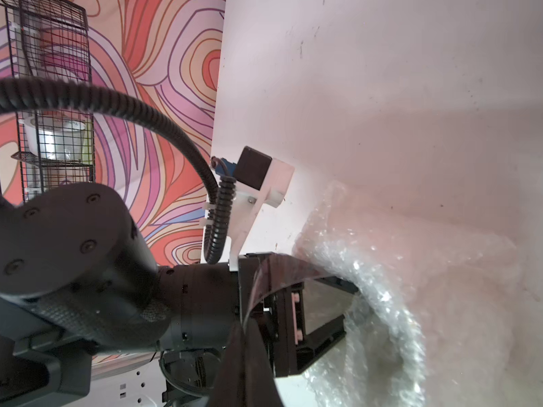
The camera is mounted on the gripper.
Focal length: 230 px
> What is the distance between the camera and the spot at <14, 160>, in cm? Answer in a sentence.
The depth of the spot at <14, 160> is 40 cm.
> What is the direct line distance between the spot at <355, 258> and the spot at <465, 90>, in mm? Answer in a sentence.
The straight-line distance between the spot at <355, 258> and the spot at <465, 90> is 151 mm.
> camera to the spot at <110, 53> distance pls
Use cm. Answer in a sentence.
The spot at <110, 53> has a depth from the camera of 47 cm.
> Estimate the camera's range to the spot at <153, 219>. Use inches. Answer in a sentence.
The estimated depth of the spot at <153, 219> from the camera is 24 in.
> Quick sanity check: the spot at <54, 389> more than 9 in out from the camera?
no
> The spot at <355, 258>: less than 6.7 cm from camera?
no
